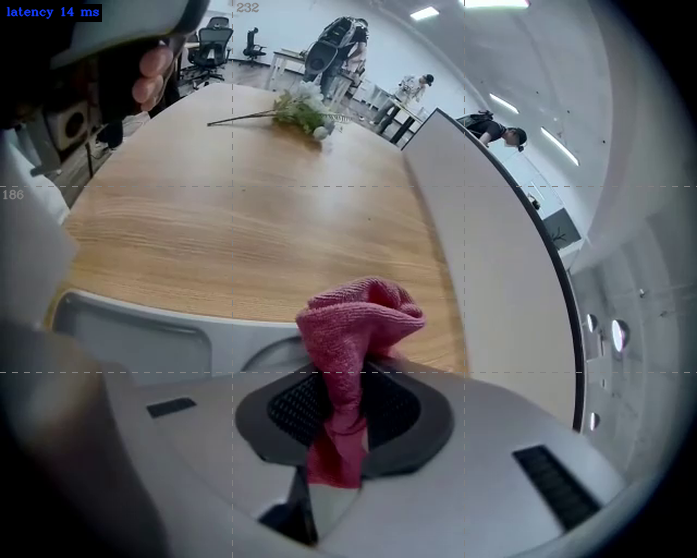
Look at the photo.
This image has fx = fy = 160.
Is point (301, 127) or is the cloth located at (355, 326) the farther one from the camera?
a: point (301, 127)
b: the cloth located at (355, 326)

a

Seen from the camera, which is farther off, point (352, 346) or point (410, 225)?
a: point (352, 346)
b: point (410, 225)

b

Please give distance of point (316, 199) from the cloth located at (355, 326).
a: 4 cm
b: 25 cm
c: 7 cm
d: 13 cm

b

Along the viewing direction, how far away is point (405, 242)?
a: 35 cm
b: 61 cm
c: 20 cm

a

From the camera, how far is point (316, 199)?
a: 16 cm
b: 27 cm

b

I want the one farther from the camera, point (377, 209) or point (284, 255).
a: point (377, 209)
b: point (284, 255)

a

